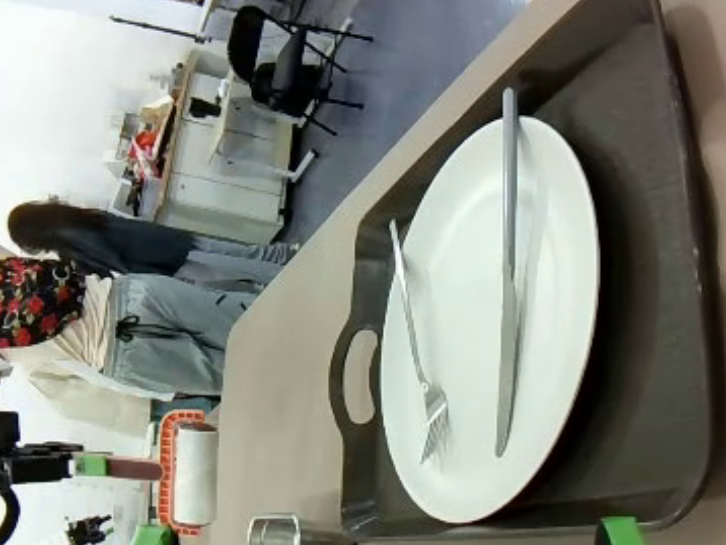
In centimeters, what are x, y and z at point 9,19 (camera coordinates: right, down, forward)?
(-237.3, -174.2, 436.0)

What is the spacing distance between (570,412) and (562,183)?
0.128 meters

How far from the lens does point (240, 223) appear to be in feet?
15.688

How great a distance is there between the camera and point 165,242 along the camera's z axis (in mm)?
4414

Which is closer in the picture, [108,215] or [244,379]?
[244,379]

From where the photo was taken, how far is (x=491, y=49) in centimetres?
54.9

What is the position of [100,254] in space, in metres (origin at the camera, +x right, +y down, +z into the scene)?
(-1.579, -0.131, 4.238)

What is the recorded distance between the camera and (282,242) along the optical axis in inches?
191.66

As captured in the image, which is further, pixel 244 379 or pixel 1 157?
pixel 1 157

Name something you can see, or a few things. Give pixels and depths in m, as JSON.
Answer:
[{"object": "round white plate", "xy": [463, 379], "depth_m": 0.469}]

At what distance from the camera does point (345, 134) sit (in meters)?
3.789

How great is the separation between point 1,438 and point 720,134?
2.424ft

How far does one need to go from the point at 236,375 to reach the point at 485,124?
0.812 metres

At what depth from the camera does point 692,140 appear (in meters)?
0.316

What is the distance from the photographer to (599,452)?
34.8 cm

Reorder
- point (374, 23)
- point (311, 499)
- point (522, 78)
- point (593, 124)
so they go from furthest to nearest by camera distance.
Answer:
point (374, 23)
point (311, 499)
point (522, 78)
point (593, 124)

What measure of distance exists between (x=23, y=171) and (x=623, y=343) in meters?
5.492

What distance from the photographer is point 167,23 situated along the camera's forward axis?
4684 millimetres
